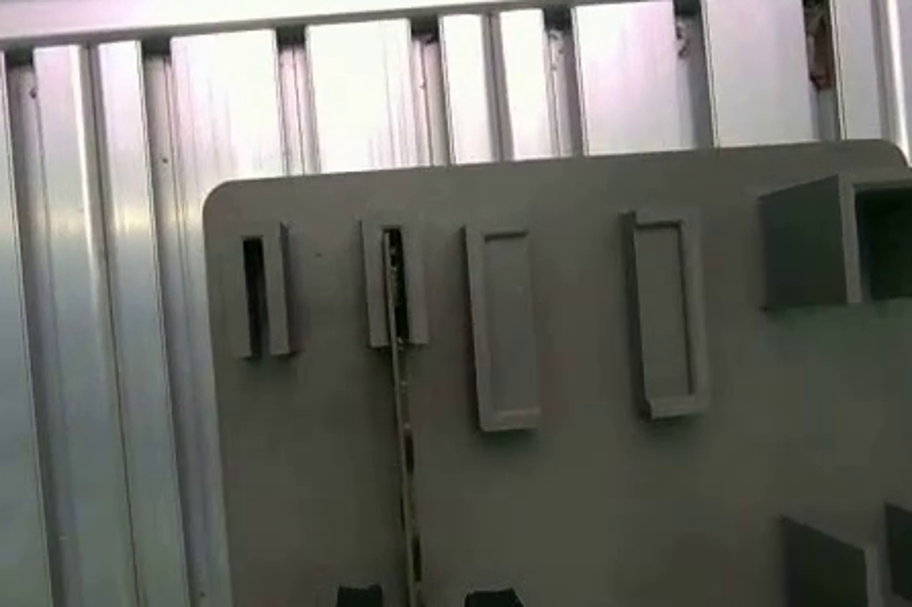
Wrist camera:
The width across the grey block seen at (661,240) works out to 2.0cm.
Based on the photo, the length of the grey block seen at (661,240) is estimated at 5.7cm.
